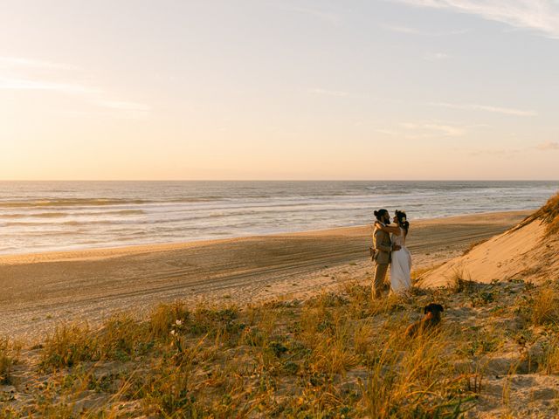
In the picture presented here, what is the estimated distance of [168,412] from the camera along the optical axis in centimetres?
416

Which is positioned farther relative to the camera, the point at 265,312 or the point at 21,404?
the point at 265,312

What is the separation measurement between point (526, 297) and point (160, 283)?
10.6 m

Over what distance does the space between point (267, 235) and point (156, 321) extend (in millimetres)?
19637

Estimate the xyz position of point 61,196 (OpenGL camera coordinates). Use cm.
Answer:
(-3823, 222, -7744)

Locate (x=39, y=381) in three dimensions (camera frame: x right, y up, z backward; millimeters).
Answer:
(-2943, -2107, -5418)

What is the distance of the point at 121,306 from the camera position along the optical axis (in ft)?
37.3

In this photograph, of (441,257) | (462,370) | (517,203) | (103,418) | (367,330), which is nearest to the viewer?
(103,418)

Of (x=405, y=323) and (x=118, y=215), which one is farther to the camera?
(x=118, y=215)

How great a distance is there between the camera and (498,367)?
4.83 meters

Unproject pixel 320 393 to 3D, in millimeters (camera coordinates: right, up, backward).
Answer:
(392, -1774, -4258)

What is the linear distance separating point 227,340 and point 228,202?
2257 inches

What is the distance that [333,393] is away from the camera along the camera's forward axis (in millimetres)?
4336

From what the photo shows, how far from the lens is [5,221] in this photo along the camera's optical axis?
37.7 metres

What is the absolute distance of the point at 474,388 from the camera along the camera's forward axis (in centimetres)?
414

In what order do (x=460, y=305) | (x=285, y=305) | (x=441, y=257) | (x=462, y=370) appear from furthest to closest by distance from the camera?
(x=441, y=257) → (x=285, y=305) → (x=460, y=305) → (x=462, y=370)

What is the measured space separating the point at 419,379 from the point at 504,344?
1.72 meters

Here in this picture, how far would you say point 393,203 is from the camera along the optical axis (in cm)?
6062

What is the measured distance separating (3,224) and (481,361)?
38.4 metres

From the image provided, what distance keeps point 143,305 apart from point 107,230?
21498 mm

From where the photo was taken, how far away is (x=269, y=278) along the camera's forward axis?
1469cm

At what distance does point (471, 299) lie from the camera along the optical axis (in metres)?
7.57

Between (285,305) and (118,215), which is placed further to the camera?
(118,215)
